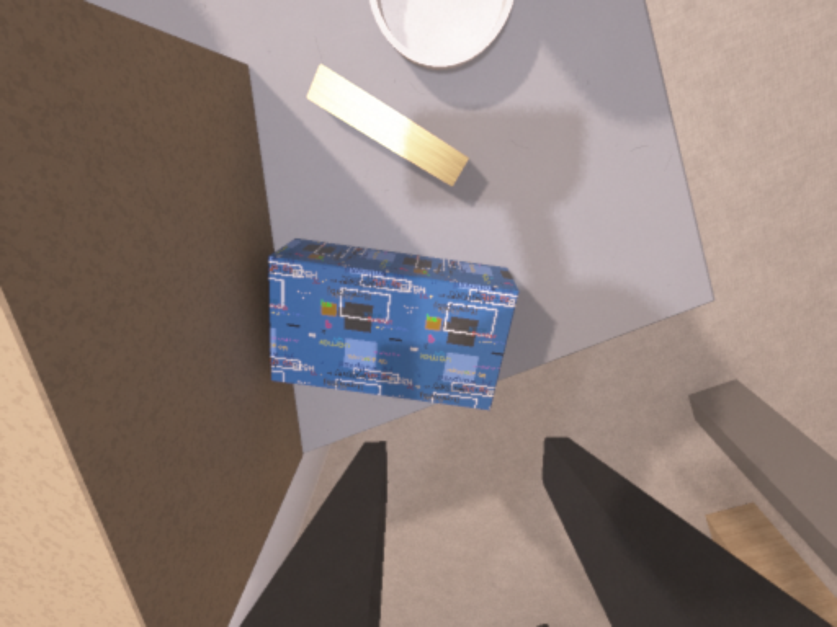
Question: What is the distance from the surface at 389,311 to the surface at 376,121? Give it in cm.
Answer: 8.6 cm.

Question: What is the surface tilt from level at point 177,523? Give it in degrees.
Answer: 90°.

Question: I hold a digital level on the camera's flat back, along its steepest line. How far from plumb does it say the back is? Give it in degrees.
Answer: 67°.

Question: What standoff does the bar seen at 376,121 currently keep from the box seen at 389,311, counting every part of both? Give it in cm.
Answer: 3.9 cm.

